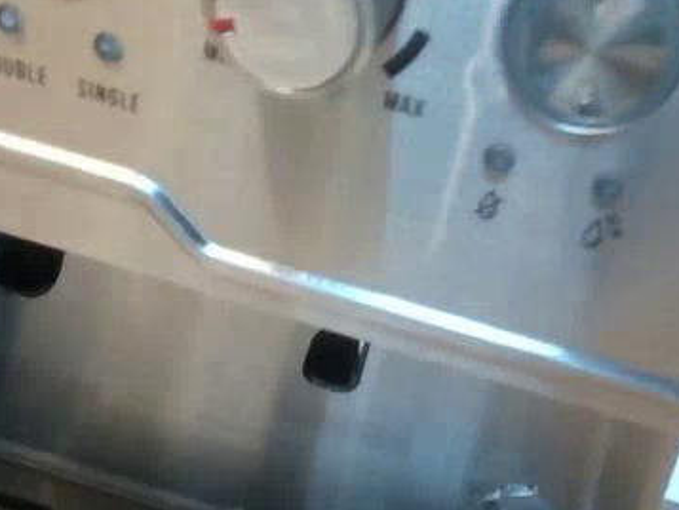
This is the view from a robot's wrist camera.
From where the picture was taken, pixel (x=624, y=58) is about 5.1 in away.
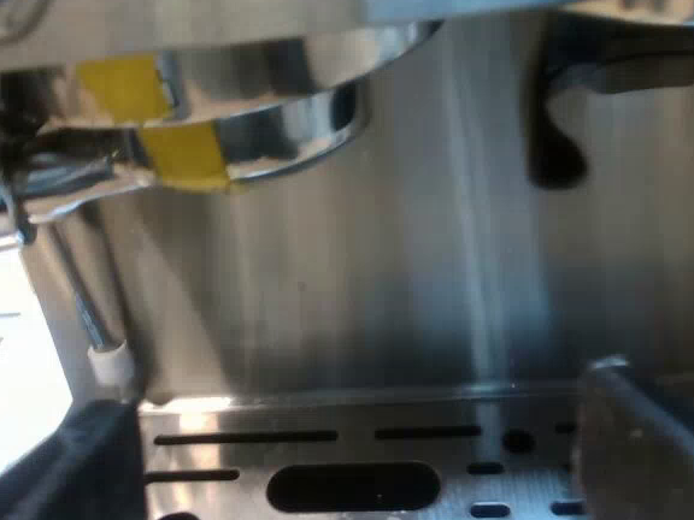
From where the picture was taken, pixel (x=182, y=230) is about 9.3 in away.
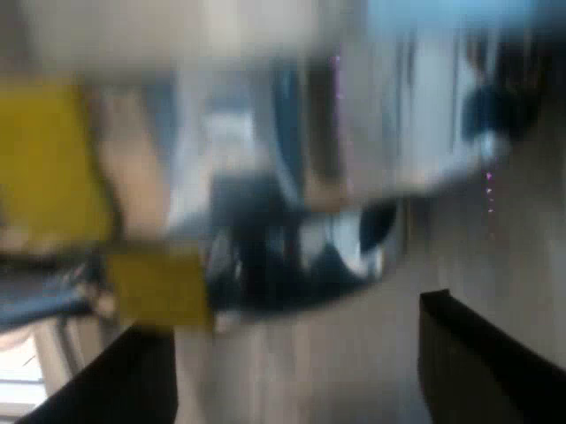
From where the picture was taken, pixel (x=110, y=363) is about 3.5 in away.
